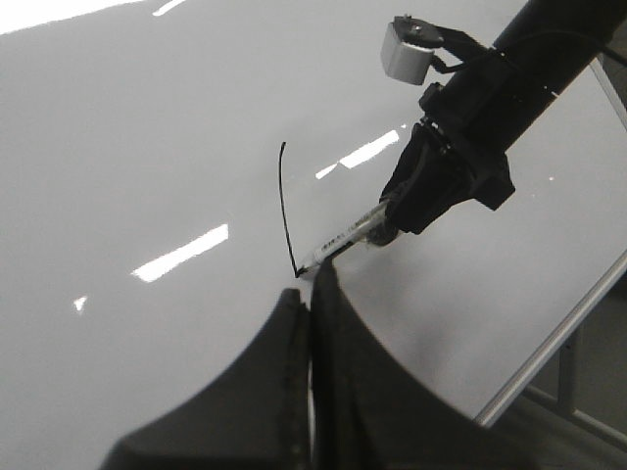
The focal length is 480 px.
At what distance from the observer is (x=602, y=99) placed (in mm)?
672

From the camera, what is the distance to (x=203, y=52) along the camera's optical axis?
42.2cm

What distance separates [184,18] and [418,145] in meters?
0.24

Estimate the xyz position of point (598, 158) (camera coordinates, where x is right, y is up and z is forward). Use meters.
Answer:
(0.372, 0.072, 0.636)

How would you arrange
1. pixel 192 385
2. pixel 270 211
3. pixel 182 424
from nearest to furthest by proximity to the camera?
1. pixel 182 424
2. pixel 192 385
3. pixel 270 211

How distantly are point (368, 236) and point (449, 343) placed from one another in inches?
7.01

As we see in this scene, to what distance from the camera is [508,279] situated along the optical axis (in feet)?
1.71

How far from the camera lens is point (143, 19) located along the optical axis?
40.3 cm

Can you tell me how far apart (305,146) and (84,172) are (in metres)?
0.19

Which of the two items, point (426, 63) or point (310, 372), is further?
point (426, 63)

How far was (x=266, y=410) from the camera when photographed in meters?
0.07

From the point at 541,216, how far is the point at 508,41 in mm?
330

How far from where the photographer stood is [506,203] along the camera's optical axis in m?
0.55

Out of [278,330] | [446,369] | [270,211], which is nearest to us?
[278,330]

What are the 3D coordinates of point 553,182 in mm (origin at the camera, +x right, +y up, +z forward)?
(289, 37, 587)

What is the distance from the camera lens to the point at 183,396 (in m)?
0.36

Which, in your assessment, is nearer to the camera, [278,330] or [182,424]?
[182,424]

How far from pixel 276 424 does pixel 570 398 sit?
51.55 inches

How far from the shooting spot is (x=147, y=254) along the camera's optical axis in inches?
14.57

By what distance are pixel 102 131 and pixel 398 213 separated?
23.4cm

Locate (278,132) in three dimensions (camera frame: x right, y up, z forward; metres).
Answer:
(-0.033, 0.074, 0.441)

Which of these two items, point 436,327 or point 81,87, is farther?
point 436,327

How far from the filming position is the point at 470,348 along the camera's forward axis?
0.48 m
